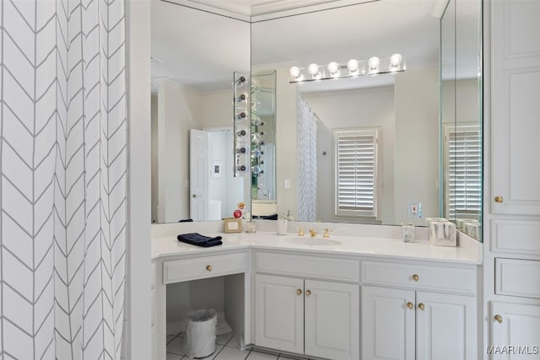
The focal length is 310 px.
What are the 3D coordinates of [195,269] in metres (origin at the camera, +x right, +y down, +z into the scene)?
(-0.50, 0.60, 2.09)

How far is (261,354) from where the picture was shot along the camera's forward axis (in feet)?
7.42

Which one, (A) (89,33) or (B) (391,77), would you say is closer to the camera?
(A) (89,33)

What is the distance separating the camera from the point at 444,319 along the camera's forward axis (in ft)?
5.94

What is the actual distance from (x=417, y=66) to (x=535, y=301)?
173 cm

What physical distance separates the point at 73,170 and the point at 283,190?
7.43 feet

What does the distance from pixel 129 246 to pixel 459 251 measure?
2.00 m

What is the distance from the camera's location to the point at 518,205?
5.34 ft

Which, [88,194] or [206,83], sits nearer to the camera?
[88,194]

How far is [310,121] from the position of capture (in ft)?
8.87

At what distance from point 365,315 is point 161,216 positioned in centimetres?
170

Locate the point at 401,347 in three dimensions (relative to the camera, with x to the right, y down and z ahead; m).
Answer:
(0.80, 1.02, 1.90)

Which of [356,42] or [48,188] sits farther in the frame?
[356,42]

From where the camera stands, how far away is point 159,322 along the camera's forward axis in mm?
1996

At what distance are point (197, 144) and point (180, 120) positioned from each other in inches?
9.9

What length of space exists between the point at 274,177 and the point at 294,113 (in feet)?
1.98

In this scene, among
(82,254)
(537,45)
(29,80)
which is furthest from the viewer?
(537,45)

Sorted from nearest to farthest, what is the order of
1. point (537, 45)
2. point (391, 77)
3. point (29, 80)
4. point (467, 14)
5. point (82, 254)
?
point (29, 80) < point (82, 254) < point (537, 45) < point (467, 14) < point (391, 77)

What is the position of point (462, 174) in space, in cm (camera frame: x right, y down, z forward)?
(129, -4, 210)

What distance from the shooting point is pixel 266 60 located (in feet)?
9.32

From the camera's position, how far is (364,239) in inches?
96.7

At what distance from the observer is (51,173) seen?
1.65 ft

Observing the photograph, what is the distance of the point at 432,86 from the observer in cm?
239
